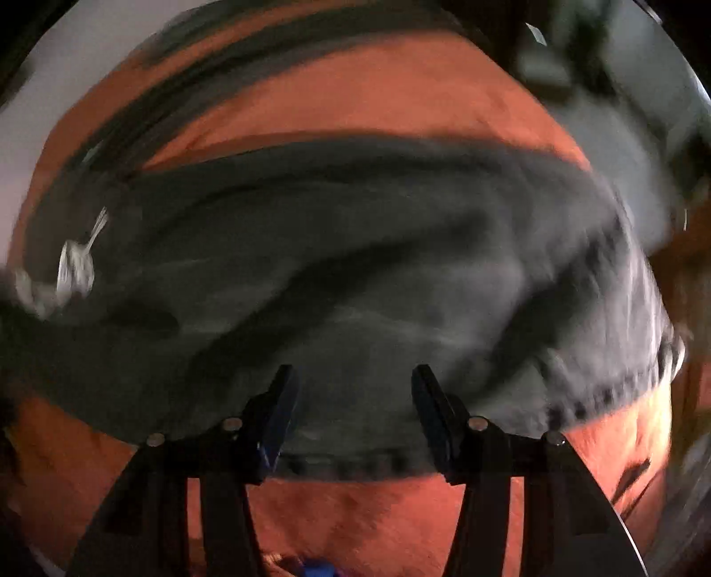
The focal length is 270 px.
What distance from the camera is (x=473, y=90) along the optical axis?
246 mm

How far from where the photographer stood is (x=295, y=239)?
0.193m

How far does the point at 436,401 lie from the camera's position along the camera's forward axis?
9.1cm

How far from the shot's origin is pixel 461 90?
247 millimetres

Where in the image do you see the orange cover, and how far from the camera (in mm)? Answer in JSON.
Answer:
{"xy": [377, 524], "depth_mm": 148}

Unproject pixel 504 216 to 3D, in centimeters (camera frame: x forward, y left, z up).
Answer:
(19.7, -12.5, 7.0)

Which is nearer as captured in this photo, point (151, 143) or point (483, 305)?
point (483, 305)

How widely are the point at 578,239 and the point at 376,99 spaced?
26.1cm

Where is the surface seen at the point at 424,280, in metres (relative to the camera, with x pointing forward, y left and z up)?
(0.184, -0.048, 0.013)

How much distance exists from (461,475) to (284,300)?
0.500 feet

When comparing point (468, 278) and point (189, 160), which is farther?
point (189, 160)

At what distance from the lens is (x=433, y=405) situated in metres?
0.090

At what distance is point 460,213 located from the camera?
0.635 ft

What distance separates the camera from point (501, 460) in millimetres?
60

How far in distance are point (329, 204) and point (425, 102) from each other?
0.188 metres

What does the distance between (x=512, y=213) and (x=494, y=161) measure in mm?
57

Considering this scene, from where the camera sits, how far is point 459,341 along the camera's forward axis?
179mm
